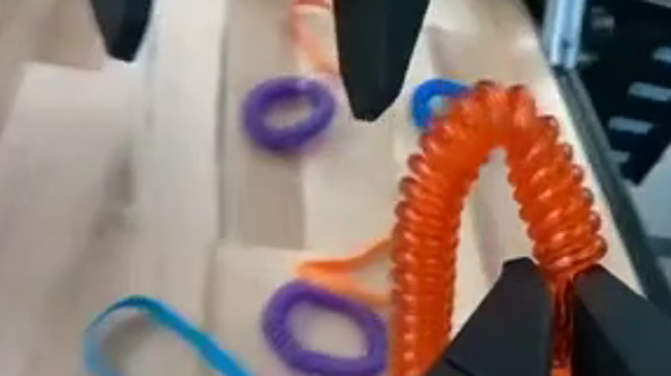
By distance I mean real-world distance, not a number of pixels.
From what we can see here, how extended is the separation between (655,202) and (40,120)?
1.839 m

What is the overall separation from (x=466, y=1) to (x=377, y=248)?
0.905ft

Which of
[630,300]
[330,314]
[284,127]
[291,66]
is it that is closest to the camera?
[630,300]

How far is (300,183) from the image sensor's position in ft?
1.263

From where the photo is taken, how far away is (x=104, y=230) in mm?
338

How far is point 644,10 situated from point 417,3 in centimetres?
55.6

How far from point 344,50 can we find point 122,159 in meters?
0.236

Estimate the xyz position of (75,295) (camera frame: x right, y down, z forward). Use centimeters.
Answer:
(-9.7, 4.1, 31.3)

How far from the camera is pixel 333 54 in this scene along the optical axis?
1.537 ft

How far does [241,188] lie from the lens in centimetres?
37.3

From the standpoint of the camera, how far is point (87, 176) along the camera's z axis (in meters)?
0.357

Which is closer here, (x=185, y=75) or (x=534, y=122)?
(x=534, y=122)

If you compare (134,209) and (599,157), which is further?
(599,157)

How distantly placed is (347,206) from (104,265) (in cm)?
11.4

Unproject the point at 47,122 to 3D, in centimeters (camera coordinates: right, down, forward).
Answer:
(-12.8, -3.0, 37.4)

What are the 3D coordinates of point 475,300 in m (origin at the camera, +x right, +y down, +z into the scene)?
(0.067, 0.054, 0.358)

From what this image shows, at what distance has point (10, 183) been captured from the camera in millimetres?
344

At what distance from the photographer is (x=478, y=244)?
38.5cm

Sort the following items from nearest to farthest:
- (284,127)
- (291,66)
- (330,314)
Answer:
(330,314), (284,127), (291,66)

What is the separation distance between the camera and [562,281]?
0.316ft

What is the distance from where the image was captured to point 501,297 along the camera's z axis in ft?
0.299

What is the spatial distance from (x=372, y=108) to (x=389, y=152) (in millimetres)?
281
